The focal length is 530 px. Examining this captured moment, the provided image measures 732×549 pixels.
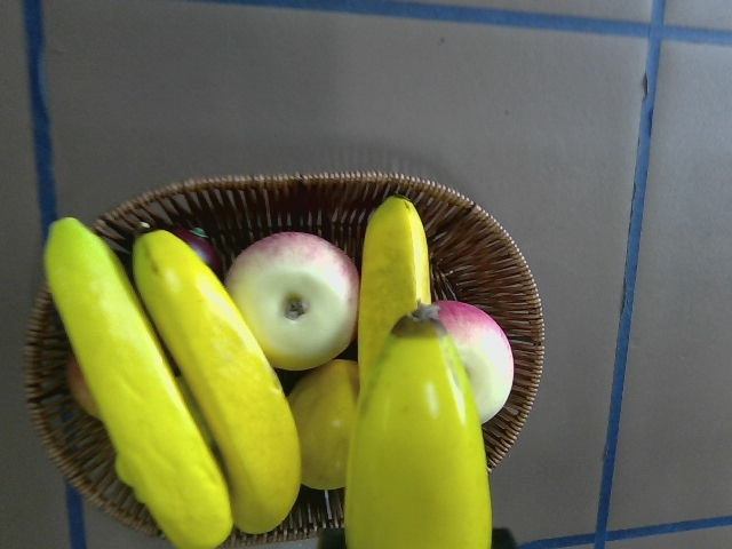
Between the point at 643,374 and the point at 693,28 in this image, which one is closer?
the point at 693,28

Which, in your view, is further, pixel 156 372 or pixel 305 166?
pixel 305 166

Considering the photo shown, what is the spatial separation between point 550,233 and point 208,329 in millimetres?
254

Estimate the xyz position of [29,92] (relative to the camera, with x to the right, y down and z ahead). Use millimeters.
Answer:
(-196, -105, 306)

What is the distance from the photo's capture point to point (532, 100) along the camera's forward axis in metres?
0.365

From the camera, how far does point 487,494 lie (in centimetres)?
14.5

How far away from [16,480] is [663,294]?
479mm

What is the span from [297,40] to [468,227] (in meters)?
0.158

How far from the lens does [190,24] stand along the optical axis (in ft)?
1.036

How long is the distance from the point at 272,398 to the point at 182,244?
88 mm

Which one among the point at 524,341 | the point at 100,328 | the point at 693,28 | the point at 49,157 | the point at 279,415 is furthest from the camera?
the point at 693,28

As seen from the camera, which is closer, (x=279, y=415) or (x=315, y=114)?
(x=279, y=415)

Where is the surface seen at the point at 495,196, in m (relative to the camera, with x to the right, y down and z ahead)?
(0.090, -0.054, 0.372)

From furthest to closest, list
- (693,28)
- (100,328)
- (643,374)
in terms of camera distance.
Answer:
(643,374) > (693,28) > (100,328)

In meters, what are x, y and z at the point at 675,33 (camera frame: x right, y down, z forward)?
(0.220, -0.171, 0.377)

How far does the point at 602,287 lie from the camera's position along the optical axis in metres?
0.401

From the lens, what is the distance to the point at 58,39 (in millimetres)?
304

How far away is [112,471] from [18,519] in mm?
93

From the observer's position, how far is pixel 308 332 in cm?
27.8

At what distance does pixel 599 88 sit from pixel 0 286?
16.31 inches

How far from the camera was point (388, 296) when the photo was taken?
0.277 meters

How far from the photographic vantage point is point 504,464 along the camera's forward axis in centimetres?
41.0

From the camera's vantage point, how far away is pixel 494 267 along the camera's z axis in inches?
13.64
